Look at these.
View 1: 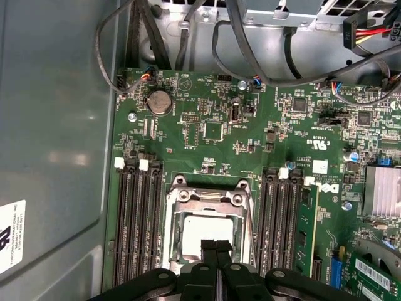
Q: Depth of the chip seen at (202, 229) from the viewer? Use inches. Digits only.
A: 8.3
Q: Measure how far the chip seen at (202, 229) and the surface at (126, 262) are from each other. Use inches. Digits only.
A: 2.9
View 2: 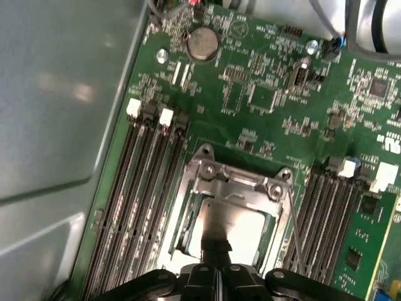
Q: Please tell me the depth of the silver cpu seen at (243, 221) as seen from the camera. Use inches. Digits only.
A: 6.2
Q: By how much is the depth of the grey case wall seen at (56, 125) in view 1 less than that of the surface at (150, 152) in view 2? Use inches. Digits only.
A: 0.9
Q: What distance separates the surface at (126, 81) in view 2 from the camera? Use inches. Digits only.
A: 6.4
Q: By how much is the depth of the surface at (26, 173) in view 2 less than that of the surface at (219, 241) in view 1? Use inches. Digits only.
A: 2.2
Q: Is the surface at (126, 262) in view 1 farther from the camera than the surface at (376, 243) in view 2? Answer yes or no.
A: Yes.
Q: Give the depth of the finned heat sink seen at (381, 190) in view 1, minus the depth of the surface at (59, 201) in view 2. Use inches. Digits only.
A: 3.2
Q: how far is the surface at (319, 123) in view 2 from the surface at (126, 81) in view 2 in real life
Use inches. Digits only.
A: 5.2
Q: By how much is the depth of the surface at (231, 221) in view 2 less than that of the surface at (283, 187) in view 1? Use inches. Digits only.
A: 2.2
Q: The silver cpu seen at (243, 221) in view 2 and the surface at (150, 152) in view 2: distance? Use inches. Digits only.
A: 2.9
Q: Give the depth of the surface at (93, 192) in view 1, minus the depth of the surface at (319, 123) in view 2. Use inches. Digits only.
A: 1.2
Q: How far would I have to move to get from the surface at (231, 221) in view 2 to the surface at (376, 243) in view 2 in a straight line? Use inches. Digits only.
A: 3.2
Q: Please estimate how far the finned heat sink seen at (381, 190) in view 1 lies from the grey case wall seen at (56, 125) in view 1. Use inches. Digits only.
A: 9.7
